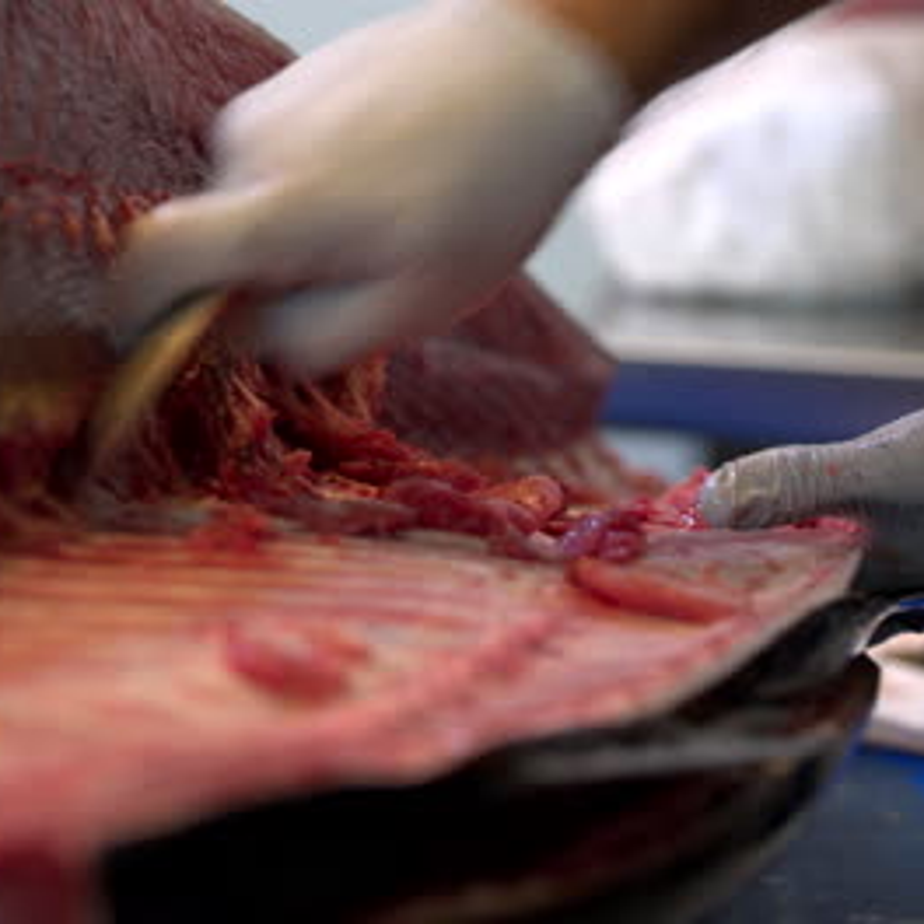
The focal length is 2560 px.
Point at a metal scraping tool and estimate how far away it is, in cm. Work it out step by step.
Position in the image: (152, 369)
Opposite edges: (92, 463), (208, 292)
Size in the image = √((208 − 92)² + (463 − 292)²) = 207 px
Real size ≈ 8.2 cm
Distance from the camera = focal length × real size / size in the image = 2560 × 8.2 / 207 = 101.4 cm
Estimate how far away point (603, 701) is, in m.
0.847
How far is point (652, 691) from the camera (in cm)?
86.6
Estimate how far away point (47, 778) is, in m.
0.762
